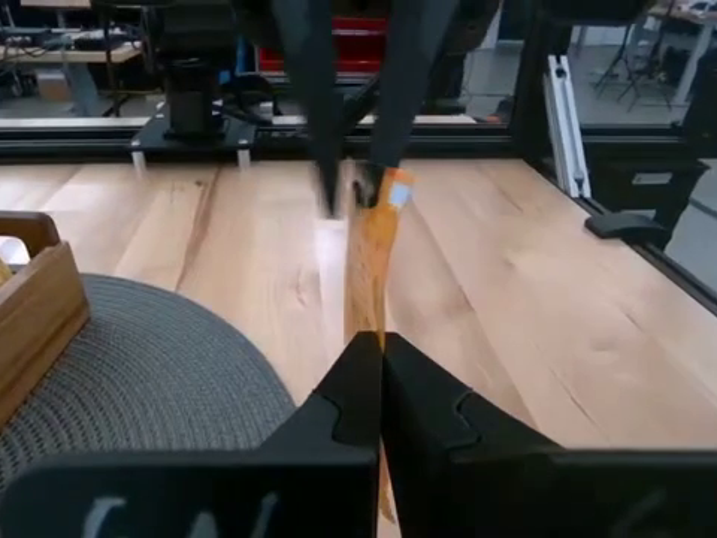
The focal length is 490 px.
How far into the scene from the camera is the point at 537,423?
225 mm

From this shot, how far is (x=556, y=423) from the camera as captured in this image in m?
0.225

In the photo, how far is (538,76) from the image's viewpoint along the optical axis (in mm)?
506

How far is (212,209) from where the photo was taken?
1.325ft

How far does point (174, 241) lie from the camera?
35.5cm

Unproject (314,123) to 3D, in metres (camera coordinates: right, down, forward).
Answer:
(-0.011, -0.035, 0.115)

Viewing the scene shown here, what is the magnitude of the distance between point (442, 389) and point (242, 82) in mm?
587

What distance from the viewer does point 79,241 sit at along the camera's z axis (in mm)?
349

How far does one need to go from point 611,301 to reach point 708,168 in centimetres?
38.5

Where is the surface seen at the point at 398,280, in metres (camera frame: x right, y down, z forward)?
(0.026, 0.007, 0.325)

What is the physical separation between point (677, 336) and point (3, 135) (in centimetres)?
63.4

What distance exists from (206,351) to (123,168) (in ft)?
1.026

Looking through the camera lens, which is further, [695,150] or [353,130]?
[695,150]

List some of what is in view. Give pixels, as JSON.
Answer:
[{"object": "sachet", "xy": [368, 284]}]

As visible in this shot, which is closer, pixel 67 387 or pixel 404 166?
pixel 67 387

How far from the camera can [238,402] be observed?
0.731 feet

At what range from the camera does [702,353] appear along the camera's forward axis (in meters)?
0.276

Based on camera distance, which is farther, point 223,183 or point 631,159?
point 631,159
